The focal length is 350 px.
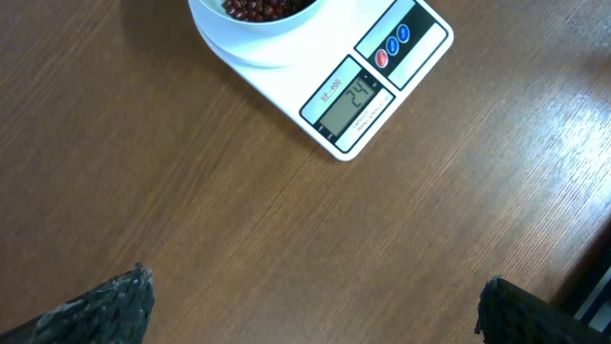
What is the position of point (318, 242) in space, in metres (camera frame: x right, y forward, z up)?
(0.012, 0.319, -0.064)

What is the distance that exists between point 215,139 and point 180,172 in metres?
0.044

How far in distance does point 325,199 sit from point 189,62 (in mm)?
180

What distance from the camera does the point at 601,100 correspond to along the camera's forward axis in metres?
0.305

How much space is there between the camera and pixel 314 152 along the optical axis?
32.2cm

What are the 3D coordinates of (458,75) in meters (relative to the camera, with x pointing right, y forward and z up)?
(0.140, 0.315, 0.089)

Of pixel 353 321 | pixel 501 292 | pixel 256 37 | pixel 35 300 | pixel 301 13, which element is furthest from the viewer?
pixel 35 300

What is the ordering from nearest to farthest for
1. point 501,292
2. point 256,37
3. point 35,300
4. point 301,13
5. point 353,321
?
point 501,292 < point 301,13 < point 256,37 < point 353,321 < point 35,300

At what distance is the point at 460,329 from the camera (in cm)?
30.7

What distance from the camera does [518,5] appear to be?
313 mm

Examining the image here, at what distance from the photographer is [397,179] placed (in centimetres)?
31.6

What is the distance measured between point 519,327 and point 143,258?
0.321 meters

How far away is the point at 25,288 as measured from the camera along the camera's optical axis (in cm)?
33.6

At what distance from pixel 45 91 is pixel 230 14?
20.1 centimetres

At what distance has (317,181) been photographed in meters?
0.321

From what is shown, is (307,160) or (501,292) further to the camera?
(307,160)

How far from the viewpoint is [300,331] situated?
12.47 inches

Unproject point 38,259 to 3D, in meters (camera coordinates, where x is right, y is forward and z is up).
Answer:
(-0.247, 0.336, -0.082)

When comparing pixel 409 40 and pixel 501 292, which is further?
pixel 409 40

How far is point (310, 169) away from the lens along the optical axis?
12.65 inches

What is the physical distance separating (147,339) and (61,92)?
0.244 m

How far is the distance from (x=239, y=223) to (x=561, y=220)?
291 mm

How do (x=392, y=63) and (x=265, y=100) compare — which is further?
(x=265, y=100)
